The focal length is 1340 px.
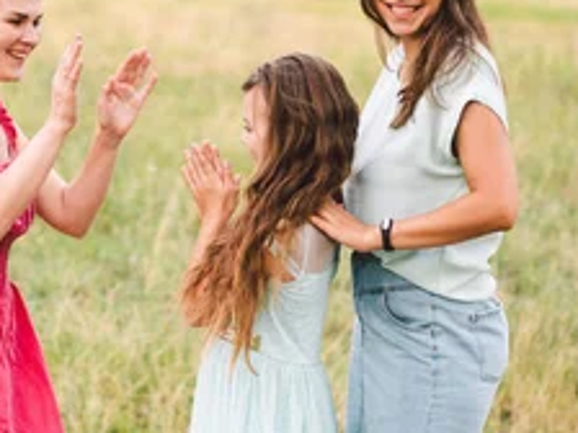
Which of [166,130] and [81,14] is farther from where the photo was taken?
[81,14]

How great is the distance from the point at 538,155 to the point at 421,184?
8.69 m

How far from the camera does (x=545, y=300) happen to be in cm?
787

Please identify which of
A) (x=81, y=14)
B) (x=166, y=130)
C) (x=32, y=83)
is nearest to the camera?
(x=166, y=130)

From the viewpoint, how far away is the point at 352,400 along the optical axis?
3.37m

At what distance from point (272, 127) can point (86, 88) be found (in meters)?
12.7

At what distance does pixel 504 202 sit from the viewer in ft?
10.0

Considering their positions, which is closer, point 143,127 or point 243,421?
point 243,421

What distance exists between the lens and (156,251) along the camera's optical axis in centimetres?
815

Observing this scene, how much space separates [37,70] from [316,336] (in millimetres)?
13465

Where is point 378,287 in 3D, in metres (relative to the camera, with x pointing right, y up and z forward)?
(0.21, -0.17, 3.24)

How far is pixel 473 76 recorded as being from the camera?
311 cm

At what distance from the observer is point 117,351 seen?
6398mm

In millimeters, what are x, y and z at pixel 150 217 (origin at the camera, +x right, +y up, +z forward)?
(-958, -8, 9238)

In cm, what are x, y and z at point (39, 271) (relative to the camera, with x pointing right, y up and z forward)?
(-150, -33, 794)

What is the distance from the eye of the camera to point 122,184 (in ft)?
33.0

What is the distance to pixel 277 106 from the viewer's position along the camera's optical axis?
10.2 ft

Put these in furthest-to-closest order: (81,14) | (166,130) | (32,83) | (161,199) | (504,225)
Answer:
1. (81,14)
2. (32,83)
3. (166,130)
4. (161,199)
5. (504,225)

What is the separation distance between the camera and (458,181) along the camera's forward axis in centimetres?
317

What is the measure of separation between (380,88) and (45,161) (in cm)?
85

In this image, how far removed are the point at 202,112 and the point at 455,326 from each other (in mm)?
10677

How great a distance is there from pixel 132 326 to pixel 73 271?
1.31 metres

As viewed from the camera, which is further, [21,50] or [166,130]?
[166,130]
